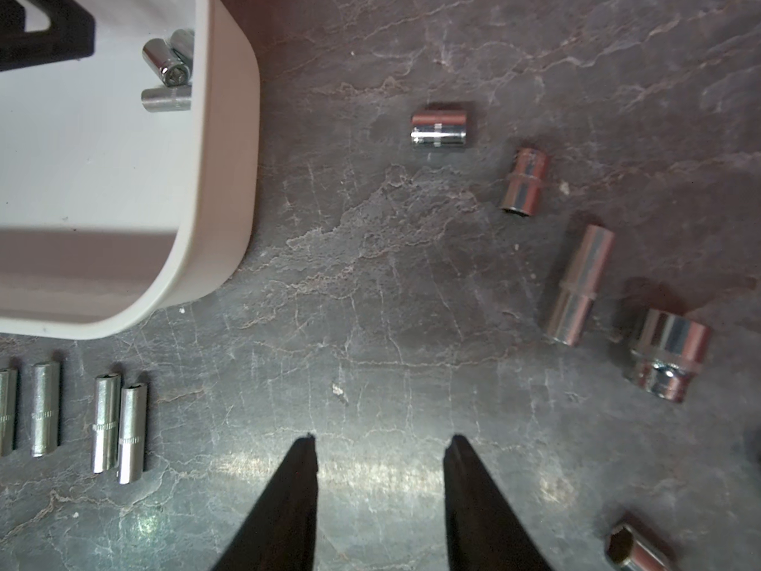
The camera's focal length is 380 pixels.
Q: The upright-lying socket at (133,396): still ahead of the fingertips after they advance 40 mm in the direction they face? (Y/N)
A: Y
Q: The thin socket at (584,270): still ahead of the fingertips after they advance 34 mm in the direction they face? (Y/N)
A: Y
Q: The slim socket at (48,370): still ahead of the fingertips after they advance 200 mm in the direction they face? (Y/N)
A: N
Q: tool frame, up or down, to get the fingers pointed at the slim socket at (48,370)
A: For pointing at the slim socket at (48,370), the required vertical shift in the tool frame is down.
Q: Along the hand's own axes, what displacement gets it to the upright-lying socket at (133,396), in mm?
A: The gripper should go 133 mm to the left, 72 mm down and 86 mm forward.
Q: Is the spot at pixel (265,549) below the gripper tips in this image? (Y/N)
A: Y.
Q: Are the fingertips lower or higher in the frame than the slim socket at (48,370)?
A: In the frame, the fingertips appear lower than the slim socket at (48,370).
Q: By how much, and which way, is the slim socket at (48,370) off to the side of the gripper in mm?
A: Something like 187 mm to the left.
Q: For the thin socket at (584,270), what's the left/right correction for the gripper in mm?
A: It comes to 86 mm to the right.
